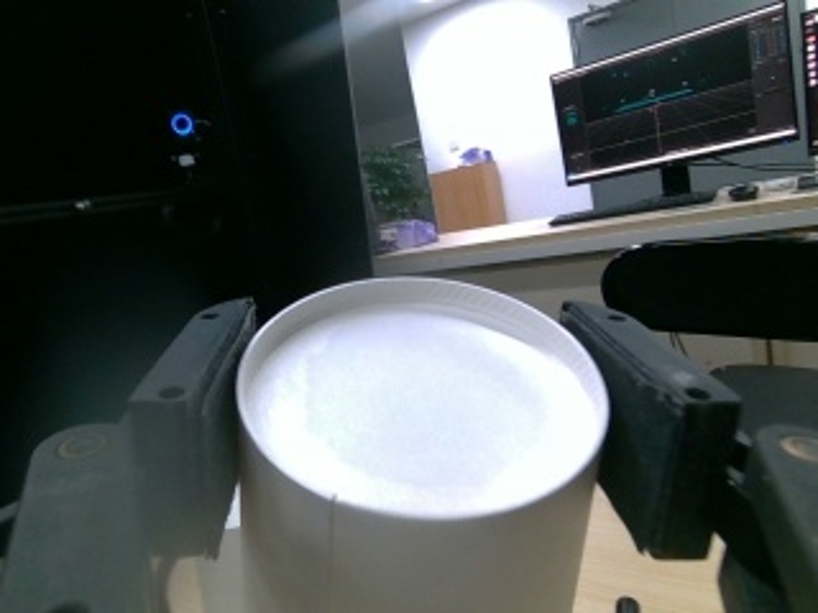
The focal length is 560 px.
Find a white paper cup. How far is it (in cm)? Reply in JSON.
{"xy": [423, 392], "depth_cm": 8.8}
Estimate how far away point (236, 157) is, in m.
1.661
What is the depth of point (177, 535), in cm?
7.3
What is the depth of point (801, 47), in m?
1.380
